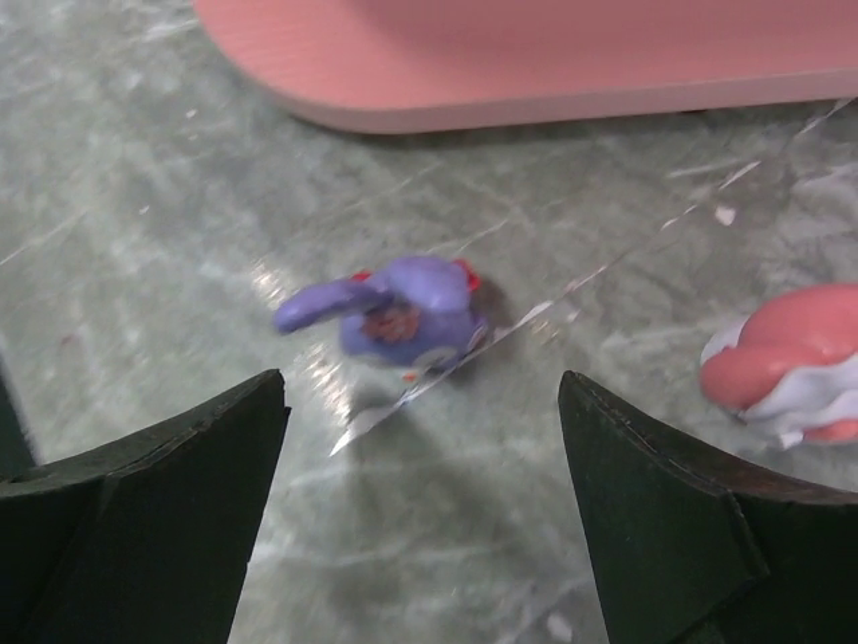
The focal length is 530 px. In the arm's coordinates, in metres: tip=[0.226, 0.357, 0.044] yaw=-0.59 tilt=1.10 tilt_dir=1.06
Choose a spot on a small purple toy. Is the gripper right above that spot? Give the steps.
Small purple toy: at (396, 315)
Spot straight below the gripper: (439, 393)
Gap right in the picture: about 0.000 m
Gap up in the picture: about 0.013 m
Picture right, in the arm's axes = (cos(yaw), sin(yaw)) = (cos(-0.59), sin(-0.59)) = (0.831, -0.556)
Picture up, in the arm's axes = (-sin(yaw), cos(yaw)) = (0.556, 0.831)
Move = gap right * picture right + gap up * picture up = 0.000 * (0.831, -0.556) + 0.013 * (0.556, 0.831) = (0.007, 0.011) m
Goal = tip + move = (0.226, 0.357) + (0.007, 0.011) = (0.233, 0.368) m
Length of the move = sqrt(0.007^2 + 0.011^2) = 0.013 m
Lined up (within 0.02 m)? 0.013 < 0.02, so yes
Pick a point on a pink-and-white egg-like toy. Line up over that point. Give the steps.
Pink-and-white egg-like toy: at (791, 364)
Spot straight below the gripper: (439, 393)
Gap right in the picture: about 0.087 m
Gap up in the picture: about 0.001 m
Picture right, in the arm's axes = (cos(yaw), sin(yaw)) = (cos(-0.59), sin(-0.59)) = (0.831, -0.556)
Picture up, in the arm's axes = (-sin(yaw), cos(yaw)) = (0.556, 0.831)
Move = gap right * picture right + gap up * picture up = 0.087 * (0.831, -0.556) + 0.001 * (0.556, 0.831) = (0.073, -0.048) m
Goal = tip + move = (0.226, 0.357) + (0.073, -0.048) = (0.299, 0.309) m
Length of the move = sqrt(0.073^2 + (-0.048)^2) = 0.087 m
Lined up before moving (within 0.02 m)? 0.087 >= 0.02, so no
